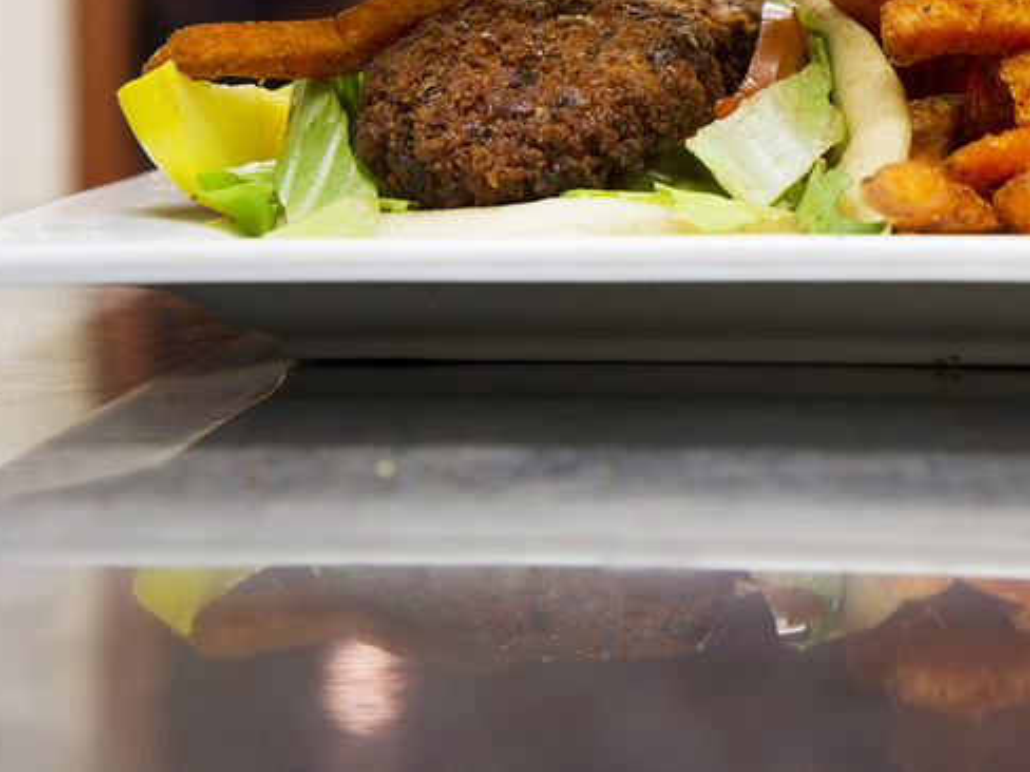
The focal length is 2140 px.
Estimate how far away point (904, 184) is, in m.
0.39
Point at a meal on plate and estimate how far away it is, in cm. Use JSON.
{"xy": [849, 93], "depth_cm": 47.3}
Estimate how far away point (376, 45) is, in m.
0.49
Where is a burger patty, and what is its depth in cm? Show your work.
Pixel: (554, 87)
Endpoints: (355, 150), (756, 20)
Size in the image = sqrt((756 - 355)**2 + (150 - 20)**2) = 422 px
True size ~ 9.3 cm
Depth = focal length * true size / size in the image = 2140 * 9.3 / 422 = 47.2 cm
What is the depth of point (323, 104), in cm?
50.2
